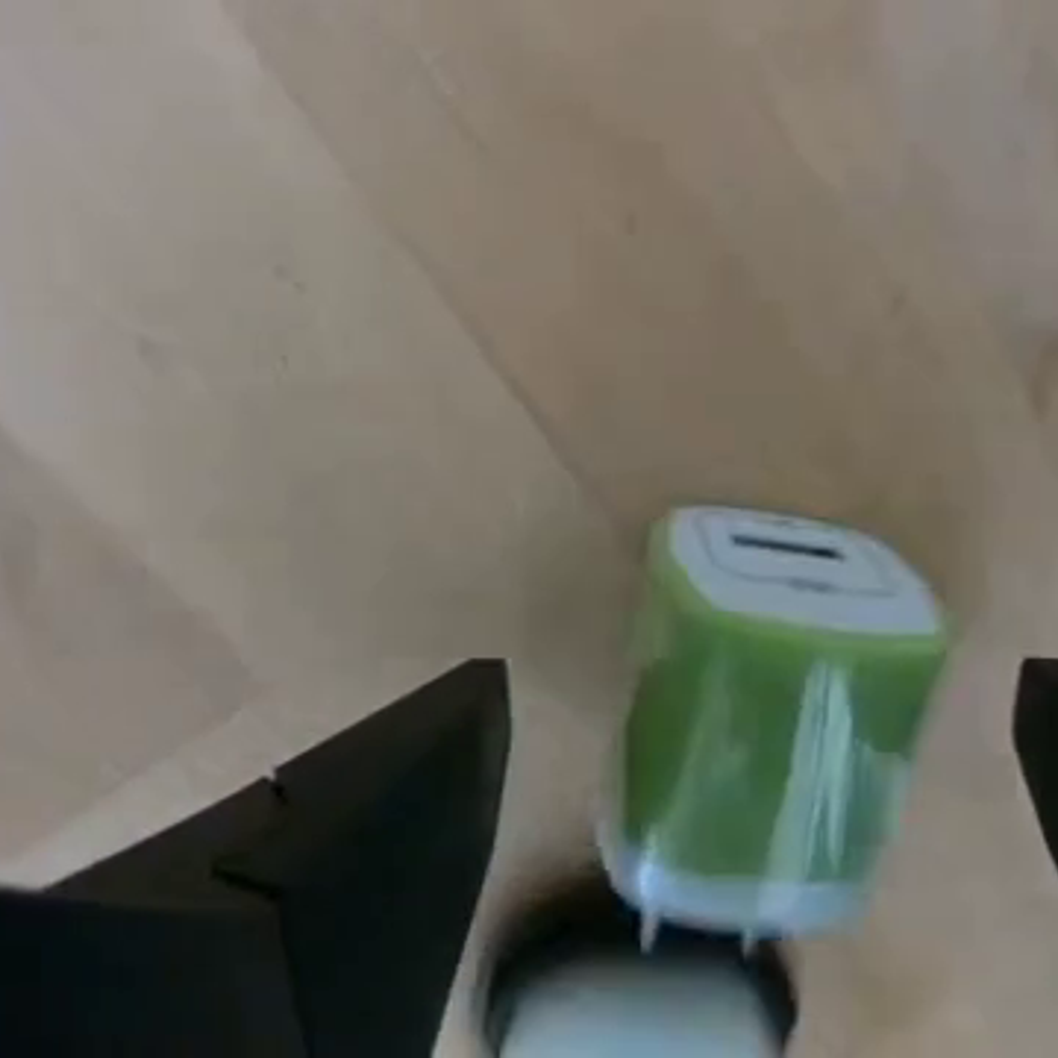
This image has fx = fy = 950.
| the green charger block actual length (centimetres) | 5 |
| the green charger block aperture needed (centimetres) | 3 |
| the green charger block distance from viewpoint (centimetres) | 9 |
